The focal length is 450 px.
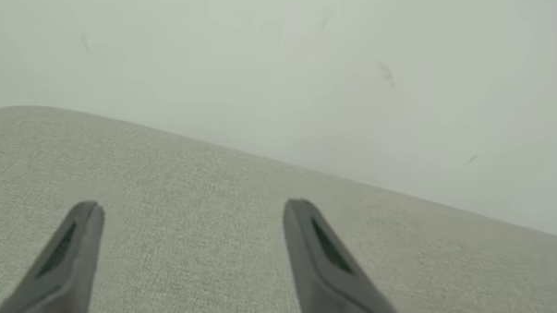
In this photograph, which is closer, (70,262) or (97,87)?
(70,262)

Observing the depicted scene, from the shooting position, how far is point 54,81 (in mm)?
648

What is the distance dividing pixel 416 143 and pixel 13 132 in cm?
53.9

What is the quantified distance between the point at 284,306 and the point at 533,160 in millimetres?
570

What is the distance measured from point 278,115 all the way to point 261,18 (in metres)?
0.142

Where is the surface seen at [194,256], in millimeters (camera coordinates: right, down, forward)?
(-55, 65, 292)

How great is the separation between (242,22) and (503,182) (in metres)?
0.443

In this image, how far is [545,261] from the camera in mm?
434

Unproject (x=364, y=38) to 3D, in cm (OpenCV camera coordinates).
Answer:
(10.8, -15.5, 63.1)

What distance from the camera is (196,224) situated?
12.75 inches

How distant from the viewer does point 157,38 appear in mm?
621

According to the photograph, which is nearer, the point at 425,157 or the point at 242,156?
the point at 242,156

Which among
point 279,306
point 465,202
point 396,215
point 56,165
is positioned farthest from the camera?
point 465,202

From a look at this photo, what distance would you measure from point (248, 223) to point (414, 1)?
41.1cm

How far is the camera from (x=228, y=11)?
60.8 centimetres

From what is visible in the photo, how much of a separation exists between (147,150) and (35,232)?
0.152 meters

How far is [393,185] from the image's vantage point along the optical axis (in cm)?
73.2

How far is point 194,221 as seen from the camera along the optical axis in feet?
1.074

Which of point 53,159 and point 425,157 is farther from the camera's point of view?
point 425,157

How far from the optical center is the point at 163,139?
0.439m

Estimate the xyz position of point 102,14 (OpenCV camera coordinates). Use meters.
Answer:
(-0.247, -0.202, 0.605)

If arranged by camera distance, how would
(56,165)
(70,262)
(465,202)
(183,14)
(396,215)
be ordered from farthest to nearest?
(465,202) → (183,14) → (396,215) → (56,165) → (70,262)

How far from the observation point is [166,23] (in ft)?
2.008
